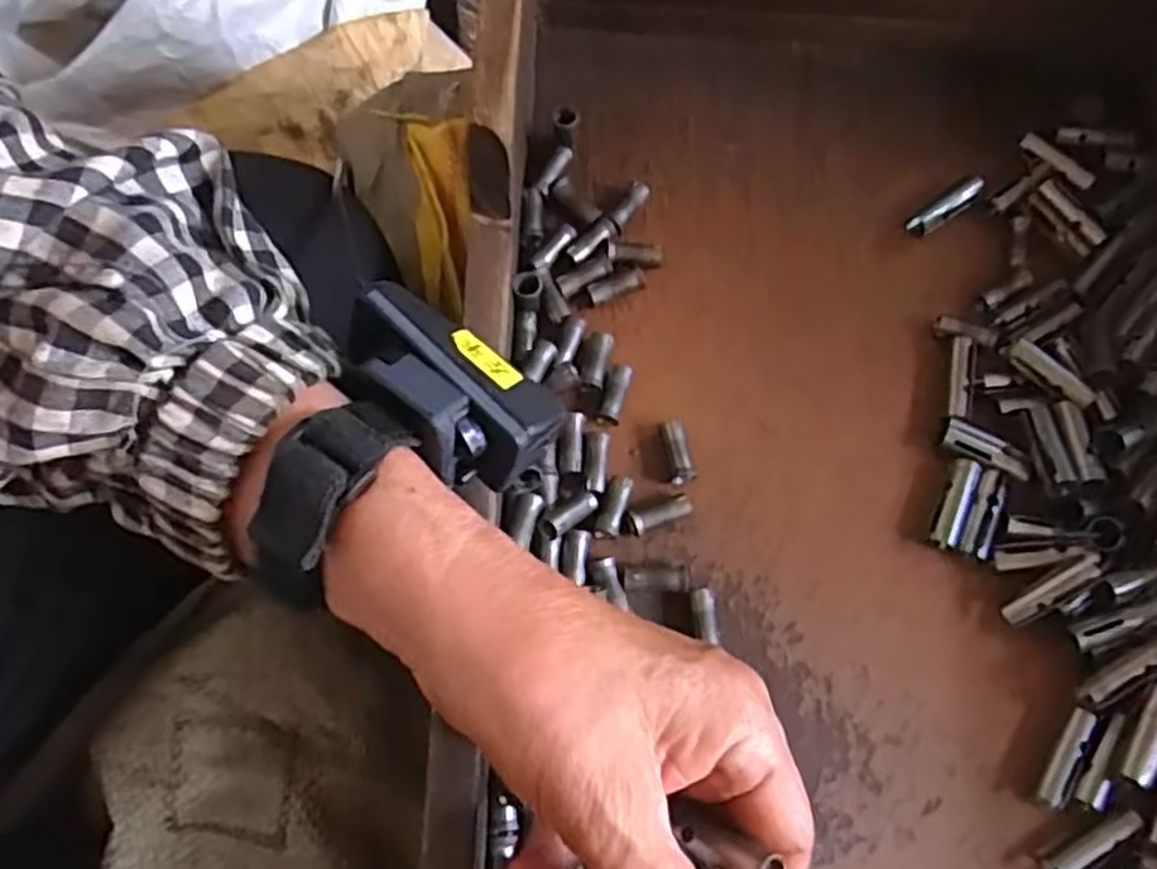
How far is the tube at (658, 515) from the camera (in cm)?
34.0
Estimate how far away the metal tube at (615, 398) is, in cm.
35.3
